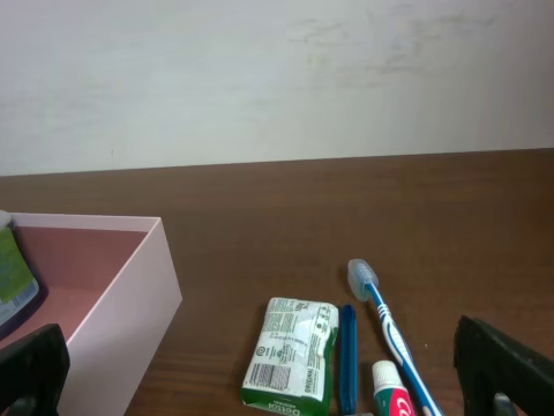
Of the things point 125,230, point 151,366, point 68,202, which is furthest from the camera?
point 68,202

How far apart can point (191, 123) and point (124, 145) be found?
13.0 cm

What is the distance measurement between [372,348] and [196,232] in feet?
0.813

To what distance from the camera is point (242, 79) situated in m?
0.563

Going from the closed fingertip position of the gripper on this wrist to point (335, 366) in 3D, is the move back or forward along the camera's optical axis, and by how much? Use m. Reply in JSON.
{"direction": "forward", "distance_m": 0.183}

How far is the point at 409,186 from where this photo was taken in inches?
20.59

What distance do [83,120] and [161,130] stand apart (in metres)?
0.135

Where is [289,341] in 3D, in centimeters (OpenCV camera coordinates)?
(0.8, 9.4, 26.5)

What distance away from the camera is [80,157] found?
2.113 feet

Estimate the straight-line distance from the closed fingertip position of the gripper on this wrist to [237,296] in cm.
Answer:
26.6

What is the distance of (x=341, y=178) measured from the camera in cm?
56.0

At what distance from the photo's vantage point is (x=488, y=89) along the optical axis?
55.9cm

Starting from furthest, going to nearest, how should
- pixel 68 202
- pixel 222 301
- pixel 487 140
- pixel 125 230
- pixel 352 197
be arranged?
pixel 487 140 > pixel 68 202 > pixel 352 197 > pixel 222 301 > pixel 125 230

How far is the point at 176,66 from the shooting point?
557mm

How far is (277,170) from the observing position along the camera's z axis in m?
0.597

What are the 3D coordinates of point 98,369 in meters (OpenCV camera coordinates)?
(-0.109, 0.098, 0.219)

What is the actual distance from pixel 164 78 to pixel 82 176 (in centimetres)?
23.6

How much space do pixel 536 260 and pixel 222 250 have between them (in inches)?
12.25

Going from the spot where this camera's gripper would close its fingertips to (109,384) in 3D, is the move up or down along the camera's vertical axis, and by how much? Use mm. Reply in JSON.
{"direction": "down", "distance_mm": 79}

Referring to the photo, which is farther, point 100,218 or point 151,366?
point 100,218

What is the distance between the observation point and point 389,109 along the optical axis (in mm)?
579

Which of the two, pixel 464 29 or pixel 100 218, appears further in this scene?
pixel 464 29

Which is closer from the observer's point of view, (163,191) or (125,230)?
(125,230)

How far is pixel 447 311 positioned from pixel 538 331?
6.3cm

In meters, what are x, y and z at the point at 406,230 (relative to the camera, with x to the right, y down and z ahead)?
(0.144, 0.025, 0.432)

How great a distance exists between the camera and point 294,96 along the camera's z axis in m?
0.574

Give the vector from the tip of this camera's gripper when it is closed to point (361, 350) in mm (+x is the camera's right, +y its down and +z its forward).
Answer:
(73, 75, 199)
